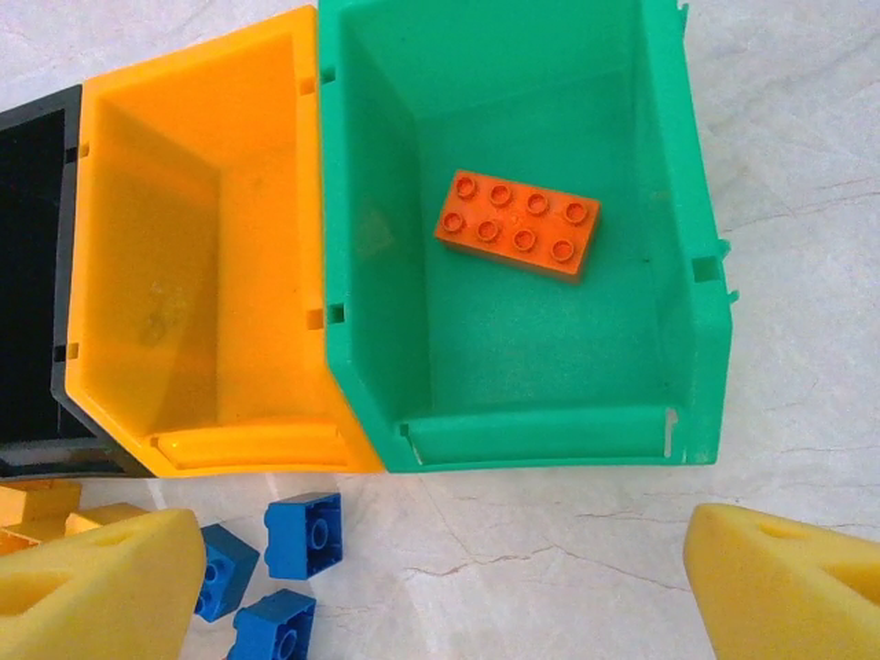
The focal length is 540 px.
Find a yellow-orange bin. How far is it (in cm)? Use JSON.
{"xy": [179, 275], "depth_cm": 26.9}
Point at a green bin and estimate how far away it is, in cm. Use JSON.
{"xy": [536, 437], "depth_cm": 19.1}
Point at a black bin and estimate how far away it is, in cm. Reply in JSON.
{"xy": [35, 275], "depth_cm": 32.1}
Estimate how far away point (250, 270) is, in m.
0.288
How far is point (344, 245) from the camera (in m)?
0.182
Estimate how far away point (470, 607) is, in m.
0.231
